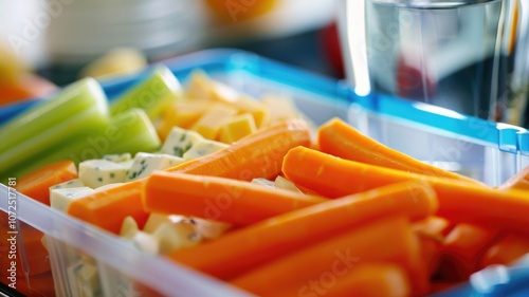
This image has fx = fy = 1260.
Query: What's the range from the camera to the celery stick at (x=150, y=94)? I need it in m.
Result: 0.504 m
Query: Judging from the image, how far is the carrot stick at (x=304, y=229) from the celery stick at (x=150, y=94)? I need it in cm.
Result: 16.2 cm
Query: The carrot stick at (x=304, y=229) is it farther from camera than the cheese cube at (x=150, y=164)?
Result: no
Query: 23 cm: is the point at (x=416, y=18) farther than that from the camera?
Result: yes
